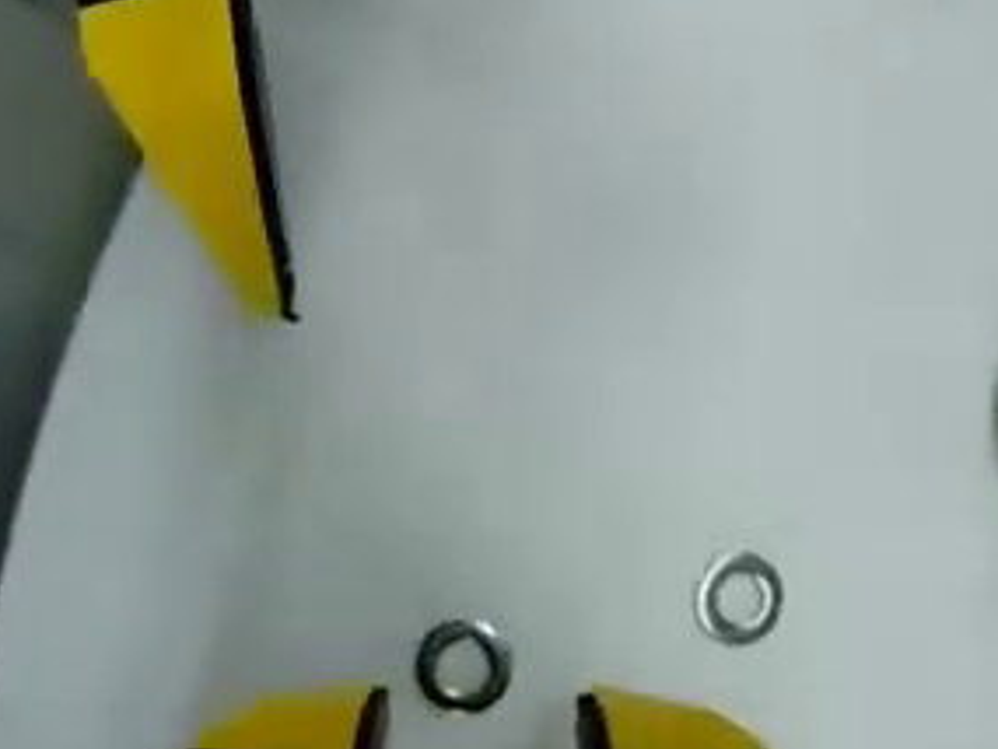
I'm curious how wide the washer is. 0.019m.
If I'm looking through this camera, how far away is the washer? 0.138m.
